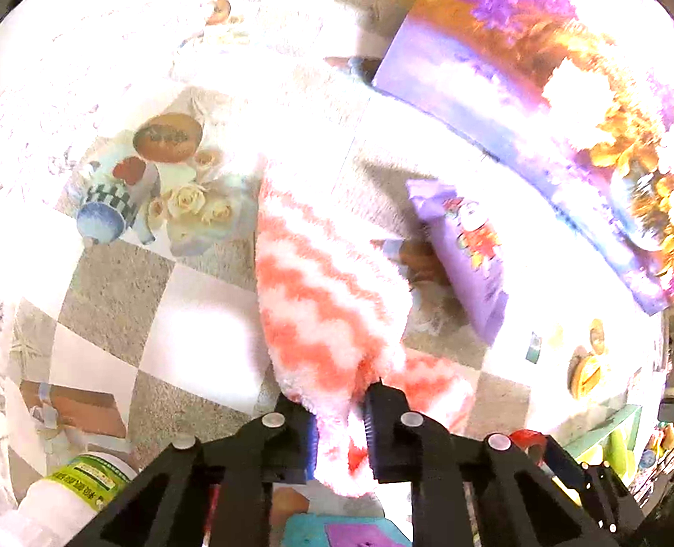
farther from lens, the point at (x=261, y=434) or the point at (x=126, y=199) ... the point at (x=126, y=199)
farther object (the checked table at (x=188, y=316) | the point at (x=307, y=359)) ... the checked table at (x=188, y=316)
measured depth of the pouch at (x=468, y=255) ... 6 inches
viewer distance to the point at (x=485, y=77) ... 6 inches
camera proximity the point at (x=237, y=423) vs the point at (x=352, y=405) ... the point at (x=352, y=405)
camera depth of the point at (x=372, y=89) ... 8 inches
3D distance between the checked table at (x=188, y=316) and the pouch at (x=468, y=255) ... 6 inches
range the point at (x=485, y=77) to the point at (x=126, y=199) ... 10 inches
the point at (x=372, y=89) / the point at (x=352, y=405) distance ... 9 inches
